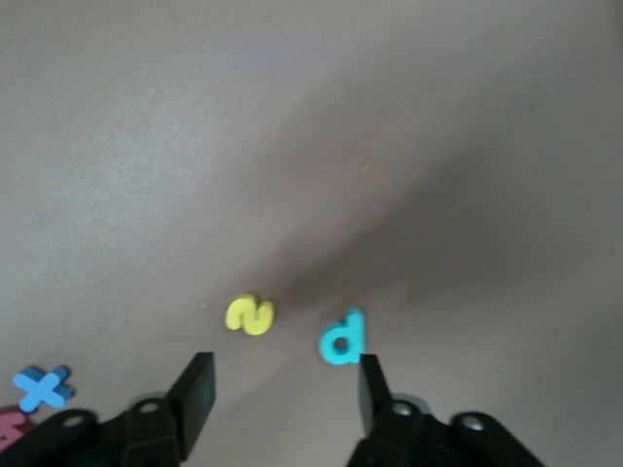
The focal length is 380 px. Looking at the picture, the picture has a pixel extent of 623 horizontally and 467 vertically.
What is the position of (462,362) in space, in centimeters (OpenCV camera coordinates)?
(9.2, 7.9, 23.1)

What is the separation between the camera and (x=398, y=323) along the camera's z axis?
0.22 m

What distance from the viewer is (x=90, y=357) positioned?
21.5cm

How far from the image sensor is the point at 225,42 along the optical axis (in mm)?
184

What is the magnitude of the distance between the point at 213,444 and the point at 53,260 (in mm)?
144

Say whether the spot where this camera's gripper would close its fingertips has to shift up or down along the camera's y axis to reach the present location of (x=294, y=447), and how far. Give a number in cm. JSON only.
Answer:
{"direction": "down", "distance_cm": 7.5}

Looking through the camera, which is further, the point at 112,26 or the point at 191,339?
the point at 191,339

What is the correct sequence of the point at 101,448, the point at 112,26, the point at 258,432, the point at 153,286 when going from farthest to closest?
the point at 258,432 → the point at 153,286 → the point at 112,26 → the point at 101,448

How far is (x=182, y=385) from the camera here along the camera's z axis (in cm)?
12.8

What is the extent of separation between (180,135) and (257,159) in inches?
1.60

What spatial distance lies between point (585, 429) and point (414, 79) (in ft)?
0.83

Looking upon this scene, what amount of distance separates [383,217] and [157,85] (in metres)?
0.14

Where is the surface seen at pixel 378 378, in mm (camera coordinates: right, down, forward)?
(23, 51, 132)

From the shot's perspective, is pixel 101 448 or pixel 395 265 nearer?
pixel 101 448

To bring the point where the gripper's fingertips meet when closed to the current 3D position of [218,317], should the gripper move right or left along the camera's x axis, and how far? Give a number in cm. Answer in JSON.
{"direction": "left", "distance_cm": 4.4}

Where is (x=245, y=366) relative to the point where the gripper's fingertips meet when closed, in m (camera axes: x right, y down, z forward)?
(-0.030, 0.018, 0.059)

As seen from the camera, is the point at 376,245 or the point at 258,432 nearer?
the point at 376,245

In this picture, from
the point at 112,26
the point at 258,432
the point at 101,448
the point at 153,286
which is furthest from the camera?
the point at 258,432

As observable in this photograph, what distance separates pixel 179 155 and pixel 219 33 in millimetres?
63

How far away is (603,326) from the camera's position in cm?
23.2

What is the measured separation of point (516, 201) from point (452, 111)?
63mm

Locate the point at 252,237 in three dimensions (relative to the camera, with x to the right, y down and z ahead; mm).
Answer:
(-33, 2, 206)

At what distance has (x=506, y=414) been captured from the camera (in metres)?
0.24

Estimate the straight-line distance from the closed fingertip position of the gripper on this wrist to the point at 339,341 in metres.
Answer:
0.06

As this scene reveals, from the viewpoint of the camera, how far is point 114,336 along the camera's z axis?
0.701 ft

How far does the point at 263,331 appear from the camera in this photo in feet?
0.69

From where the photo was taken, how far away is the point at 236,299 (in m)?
0.21
